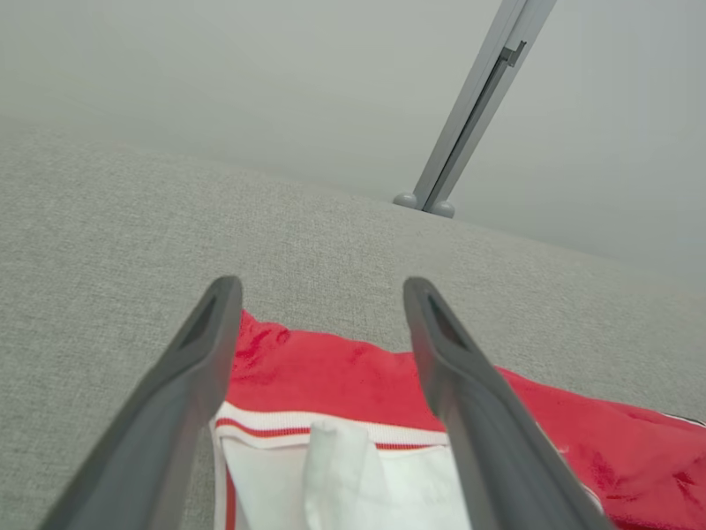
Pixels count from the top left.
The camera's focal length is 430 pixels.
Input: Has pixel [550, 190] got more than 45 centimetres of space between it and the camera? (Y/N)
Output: Y
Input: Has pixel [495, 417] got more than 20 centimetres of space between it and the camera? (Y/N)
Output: N
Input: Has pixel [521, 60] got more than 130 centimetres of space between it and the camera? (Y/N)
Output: N
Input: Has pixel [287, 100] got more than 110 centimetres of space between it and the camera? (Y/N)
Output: N
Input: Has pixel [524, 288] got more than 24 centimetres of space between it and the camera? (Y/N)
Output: Y
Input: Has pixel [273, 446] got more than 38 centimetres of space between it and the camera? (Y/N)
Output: N
